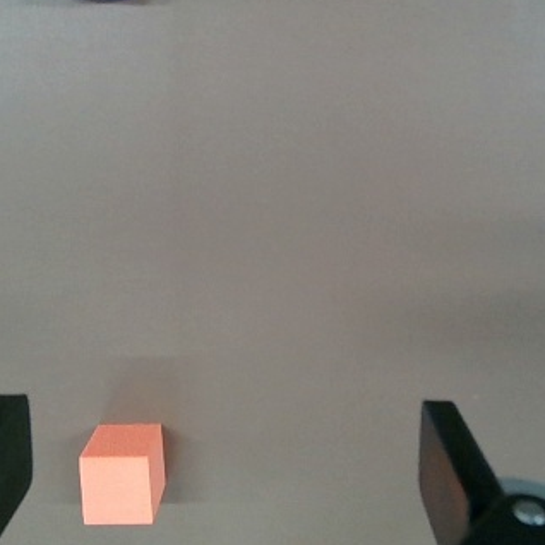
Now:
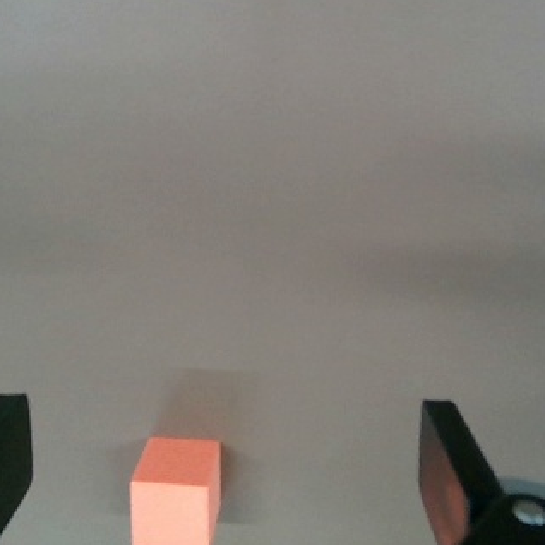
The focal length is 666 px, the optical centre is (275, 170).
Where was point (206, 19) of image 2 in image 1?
[128, 49]
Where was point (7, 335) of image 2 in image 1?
out of view
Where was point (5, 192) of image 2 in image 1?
out of view
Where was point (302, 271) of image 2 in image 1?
[223, 260]
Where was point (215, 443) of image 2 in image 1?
[157, 425]
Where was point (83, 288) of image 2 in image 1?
[33, 289]
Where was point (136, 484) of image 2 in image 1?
[84, 459]
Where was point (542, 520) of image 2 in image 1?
on the gripper
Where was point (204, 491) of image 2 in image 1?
[147, 461]
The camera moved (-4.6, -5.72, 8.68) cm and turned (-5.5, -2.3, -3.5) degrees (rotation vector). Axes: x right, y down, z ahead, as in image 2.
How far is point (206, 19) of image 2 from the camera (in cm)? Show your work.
Same point in image 1: (128, 49)
Lens distortion: small
Without the rotation = (128, 49) rotated by (5.5, 2.3, 3.5) degrees = (162, -25)
Disparity in x = 162 - 206 = -44 px
Pixels from centre = 162 - 275 = -113 px
Depth = (focal length * move right - pixels from centre * move ahead) / disparity = (666 * (-4.6) - (-113) * 8.68) / (-44) = (-3063.6 - (-980.84)) / (-44) = -2082.76 / (-44) = 47.3 cm
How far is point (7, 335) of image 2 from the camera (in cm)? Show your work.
Same point in image 1: out of view, so can't triangulate
Depth: about 54.6 cm
